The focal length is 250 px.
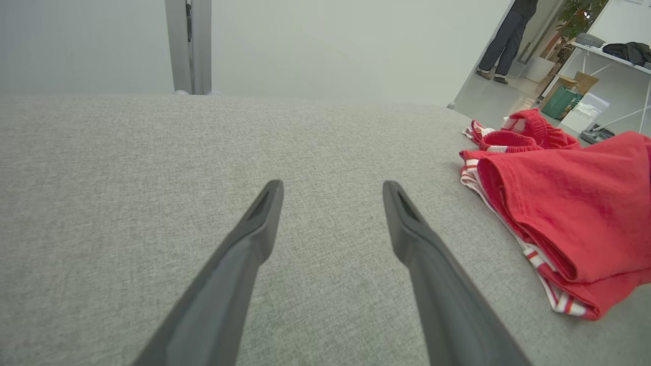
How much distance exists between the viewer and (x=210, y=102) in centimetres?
27.6

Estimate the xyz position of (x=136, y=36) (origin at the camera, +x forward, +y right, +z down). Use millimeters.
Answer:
(435, -354, -253)

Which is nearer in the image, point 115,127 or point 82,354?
point 82,354

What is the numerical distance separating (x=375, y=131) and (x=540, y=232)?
19.3cm

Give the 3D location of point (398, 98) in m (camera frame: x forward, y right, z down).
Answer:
(0.888, 0.255, -0.271)

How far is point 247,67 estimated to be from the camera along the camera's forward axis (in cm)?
57.8

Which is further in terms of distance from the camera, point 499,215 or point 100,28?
point 100,28

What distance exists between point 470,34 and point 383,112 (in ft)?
2.38

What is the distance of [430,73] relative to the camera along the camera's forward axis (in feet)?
2.89

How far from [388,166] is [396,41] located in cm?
63.0

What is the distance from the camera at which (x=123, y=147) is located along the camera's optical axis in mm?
183

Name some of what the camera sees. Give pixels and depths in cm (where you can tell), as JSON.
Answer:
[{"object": "person", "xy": [503, 37]}, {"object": "garment", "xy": [570, 214], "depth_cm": 22.2}]

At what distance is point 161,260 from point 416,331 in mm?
145

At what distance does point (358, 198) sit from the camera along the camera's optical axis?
0.667 ft

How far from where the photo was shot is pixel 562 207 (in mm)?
226

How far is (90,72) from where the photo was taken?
1.420 feet

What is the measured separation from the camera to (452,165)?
29.6 cm

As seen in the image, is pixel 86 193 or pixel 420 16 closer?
pixel 86 193
